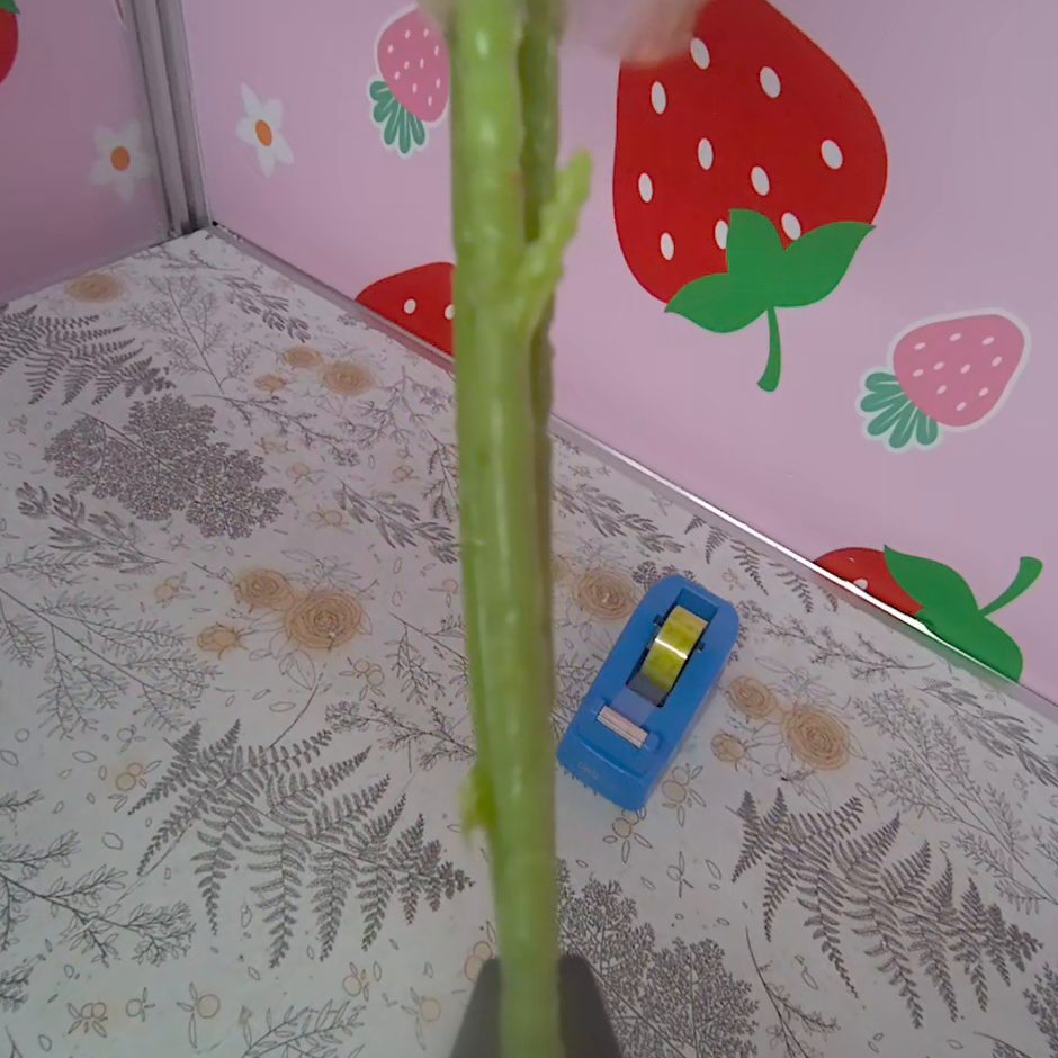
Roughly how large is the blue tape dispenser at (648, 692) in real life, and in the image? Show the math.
Physical size ≈ 12.2 cm
Endpoints: (594, 789), (706, 591)
Size in the image = sqrt((706 - 594)^2 + (789 - 591)^2) = 227 px
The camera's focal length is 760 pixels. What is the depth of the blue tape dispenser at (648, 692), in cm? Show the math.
Distance from the camera = focal length * physical size / size in the image = 760 * 12.2 / 227 = 40.8 cm
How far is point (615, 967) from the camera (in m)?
0.34
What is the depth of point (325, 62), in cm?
57.1
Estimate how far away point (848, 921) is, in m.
0.37
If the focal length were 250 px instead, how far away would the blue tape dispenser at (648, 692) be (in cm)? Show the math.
Distance from the camera = focal length * physical size / size in the image = 250 * 12.2 / 227 = 13.4 cm
